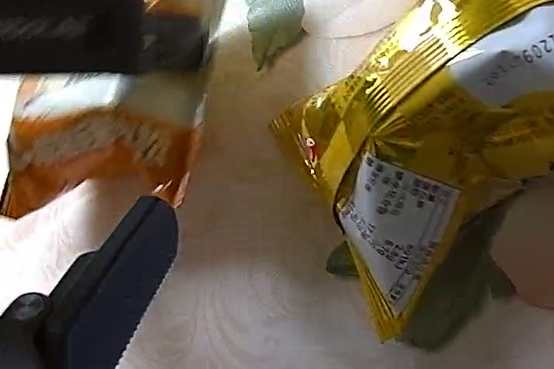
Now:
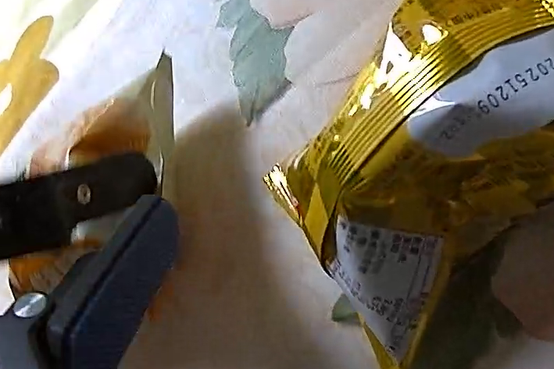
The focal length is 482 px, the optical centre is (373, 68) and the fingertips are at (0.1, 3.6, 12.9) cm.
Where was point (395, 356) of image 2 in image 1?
[395, 307]
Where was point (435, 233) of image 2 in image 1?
[452, 184]
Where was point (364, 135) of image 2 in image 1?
[404, 74]
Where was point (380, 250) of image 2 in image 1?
[401, 192]
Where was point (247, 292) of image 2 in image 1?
[238, 236]
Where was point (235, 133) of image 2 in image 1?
[245, 76]
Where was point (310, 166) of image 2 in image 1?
[338, 104]
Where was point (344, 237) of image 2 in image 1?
[367, 175]
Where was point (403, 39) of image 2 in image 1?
out of view
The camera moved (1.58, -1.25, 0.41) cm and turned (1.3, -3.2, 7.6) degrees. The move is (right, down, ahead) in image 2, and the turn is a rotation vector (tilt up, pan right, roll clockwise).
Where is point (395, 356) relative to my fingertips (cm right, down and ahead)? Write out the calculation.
Match in image 1: (395, 307)
Lens distortion: large, but it mostly cancels out here
Without the rotation = (395, 307) rotated by (-1.3, 3.2, -7.6) degrees = (455, 315)
Disparity in x = 455 - 395 = 60 px
Pixels from centre = 455 - 373 = 82 px
Depth = (focal length * move right - pixels from centre * move ahead) / disparity = (482 * 1.58 - 82 * 0.41) / 60 = (761.56 - 33.62) / 60 = 727.94 / 60 = 12.1 cm
Right of the camera ~ 0.6 cm
Down from the camera ~ 8.3 cm
Offset = (right, down, depth) - fingertips = (0.6, 8.3, 12.1) - (0.1, 3.6, 12.9) = (0.5, 4.7, -0.8) cm
Between the fingers? no
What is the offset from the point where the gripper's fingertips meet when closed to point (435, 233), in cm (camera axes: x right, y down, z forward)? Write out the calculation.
Match in image 1: (452, 184)
Lens distortion: small
Without the rotation = (452, 184) rotated by (-1.3, 3.2, -7.6) degrees = (496, 184)
Disparity in x = 496 - 435 = 61 px
Pixels from centre = 496 - 373 = 123 px
Depth = (focal length * move right - pixels from centre * move ahead) / disparity = (482 * 1.58 - 123 * 0.41) / 61 = (761.56 - 50.43) / 61 = 711.13 / 61 = 11.7 cm
Right of the camera ~ 1.6 cm
Down from the camera ~ 4.2 cm
Offset = (right, down, depth) - fingertips = (1.6, 4.2, 11.7) - (0.1, 3.6, 12.9) = (1.5, 0.6, -1.2) cm
Between the fingers? yes
